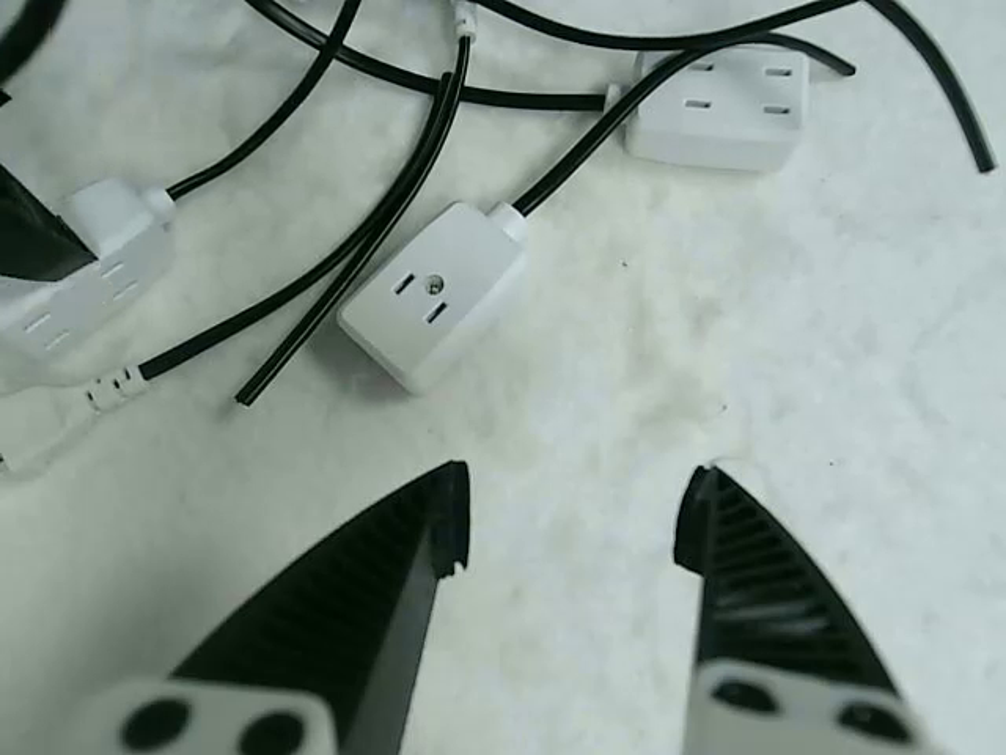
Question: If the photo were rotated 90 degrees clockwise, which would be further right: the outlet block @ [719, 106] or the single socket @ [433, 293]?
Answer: the outlet block

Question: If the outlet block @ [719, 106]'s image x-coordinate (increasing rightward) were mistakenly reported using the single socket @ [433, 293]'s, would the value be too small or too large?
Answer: too small

